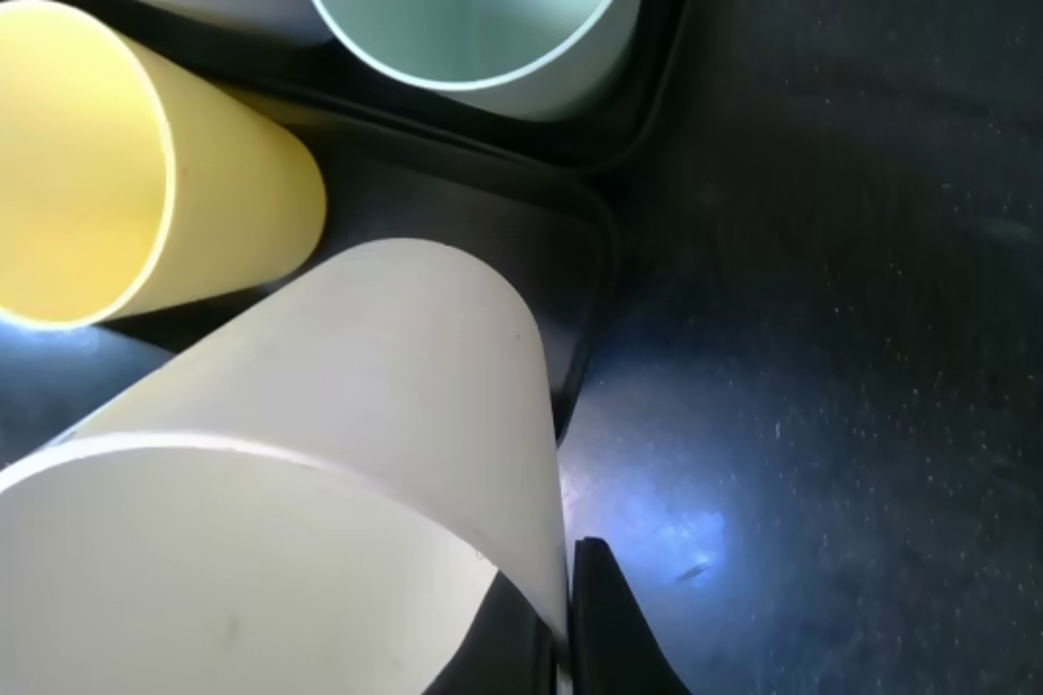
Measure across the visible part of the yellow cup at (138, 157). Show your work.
Physical size ≈ 5.9 cm
Edge pixels: (138, 45), (138, 312)
Size in the image = 312 - 45 = 267 px
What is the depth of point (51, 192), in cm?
16.4
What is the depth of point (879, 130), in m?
0.191
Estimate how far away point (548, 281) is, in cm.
20.7
